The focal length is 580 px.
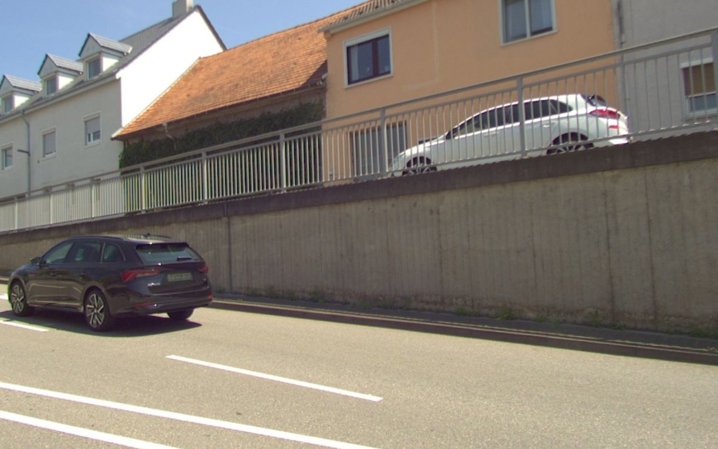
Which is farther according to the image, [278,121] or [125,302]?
[278,121]

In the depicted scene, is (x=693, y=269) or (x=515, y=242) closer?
(x=693, y=269)

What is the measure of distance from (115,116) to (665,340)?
2448 centimetres

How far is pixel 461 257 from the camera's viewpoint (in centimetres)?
979

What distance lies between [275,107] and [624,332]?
612 inches

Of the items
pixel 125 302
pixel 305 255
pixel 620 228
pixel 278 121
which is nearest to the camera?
pixel 125 302

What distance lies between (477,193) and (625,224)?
2.12 m

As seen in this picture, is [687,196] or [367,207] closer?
[687,196]

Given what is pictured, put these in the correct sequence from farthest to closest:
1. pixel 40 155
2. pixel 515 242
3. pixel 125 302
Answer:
pixel 40 155, pixel 515 242, pixel 125 302

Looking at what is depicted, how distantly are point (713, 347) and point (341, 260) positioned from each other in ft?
19.0

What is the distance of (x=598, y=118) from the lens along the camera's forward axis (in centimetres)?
988

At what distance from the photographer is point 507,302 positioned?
936 cm

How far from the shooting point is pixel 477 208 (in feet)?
31.7

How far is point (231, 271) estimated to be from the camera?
324 inches

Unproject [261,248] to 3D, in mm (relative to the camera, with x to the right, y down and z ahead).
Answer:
(-2082, 484, 12195)

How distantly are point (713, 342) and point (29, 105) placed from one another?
3302 cm

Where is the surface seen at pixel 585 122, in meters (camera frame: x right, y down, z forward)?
(3.40, -1.51, 9.49)

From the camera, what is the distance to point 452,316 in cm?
964

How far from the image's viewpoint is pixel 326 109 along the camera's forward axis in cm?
2003

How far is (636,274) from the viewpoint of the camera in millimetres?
8434

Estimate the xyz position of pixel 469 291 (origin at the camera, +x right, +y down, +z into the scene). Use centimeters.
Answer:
(173, 104, 969)

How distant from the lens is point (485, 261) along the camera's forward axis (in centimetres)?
957

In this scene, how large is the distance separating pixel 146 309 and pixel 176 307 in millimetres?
636
